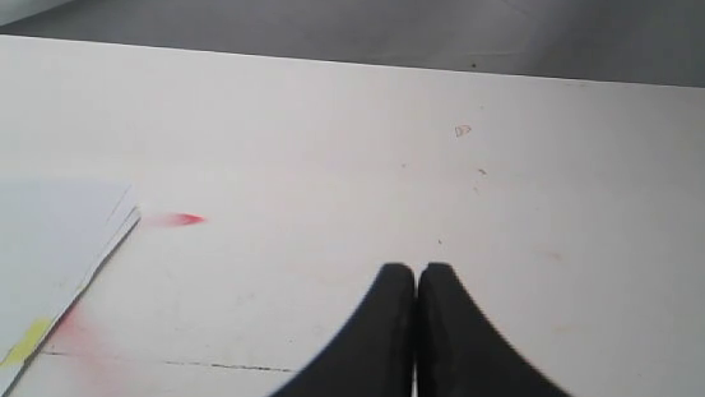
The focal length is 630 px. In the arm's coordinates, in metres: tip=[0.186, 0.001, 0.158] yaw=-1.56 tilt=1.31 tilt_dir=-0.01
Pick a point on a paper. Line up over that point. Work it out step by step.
Paper: at (60, 226)
Spot straight below the gripper: below the image
Offset right in the image ≈ -0.211 m
Offset up in the image ≈ 0.236 m
Image right, in the arm's axes = (cos(yaw), sin(yaw)) = (cos(-1.56), sin(-1.56)) = (0.011, -1.000)
Image up, in the arm's axes = (-sin(yaw), cos(yaw)) = (1.000, 0.011)
Move = offset right × image right + offset up × image up = -0.211 × (0.011, -1.000) + 0.236 × (1.000, 0.011) = (0.234, 0.214) m
Target = tip + move = (0.186, 0.001) + (0.234, 0.214) = (0.420, 0.215) m
Length of the move = √(0.234² + 0.214²) = 0.317 m
Lined up before the move (within 0.02 m)? 0.317 ≥ 0.02, so no
